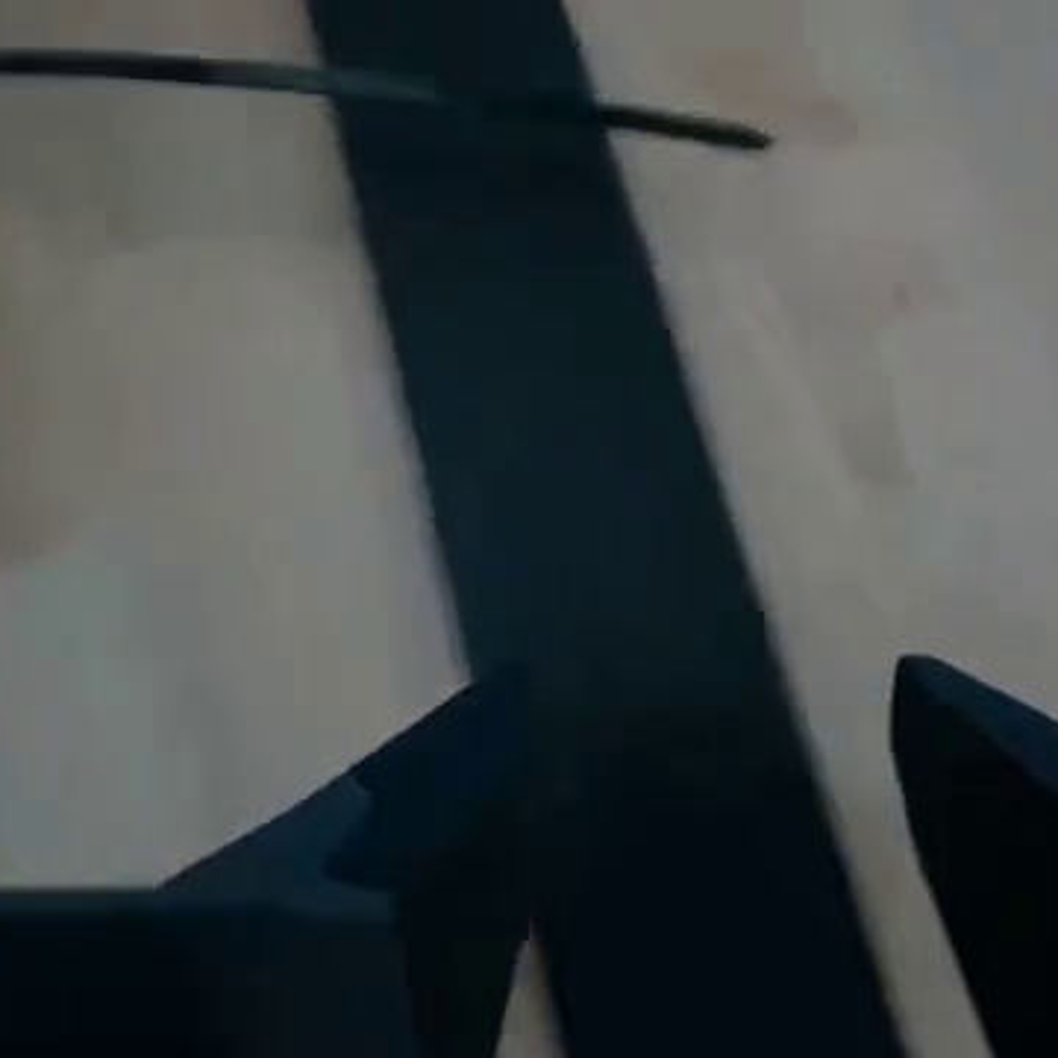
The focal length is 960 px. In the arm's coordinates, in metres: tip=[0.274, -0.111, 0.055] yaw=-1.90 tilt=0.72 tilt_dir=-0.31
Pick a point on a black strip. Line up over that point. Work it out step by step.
Black strip: at (697, 924)
Spot straight below the gripper: (704, 751)
Error right in the picture ≈ -0.002 m
Error up in the picture ≈ -0.026 m
Picture right, in the arm's axes = (cos(yaw), sin(yaw)) = (cos(-1.90), sin(-1.90)) = (-0.323, -0.946)
Picture up, in the arm's axes = (-sin(yaw), cos(yaw)) = (0.946, -0.323)
Move = error right × picture right + error up × picture up = -0.002 × (-0.323, -0.946) + (-0.026) × (0.946, -0.323) = (-0.024, 0.010) m
New position = tip + move = (0.274, -0.111) + (-0.024, 0.010) = (0.250, -0.101) m
Distance to move = √((-0.024)² + 0.010²) = 0.026 m
Lined up already (within 0.02 m)? 0.026 ≥ 0.02, so no
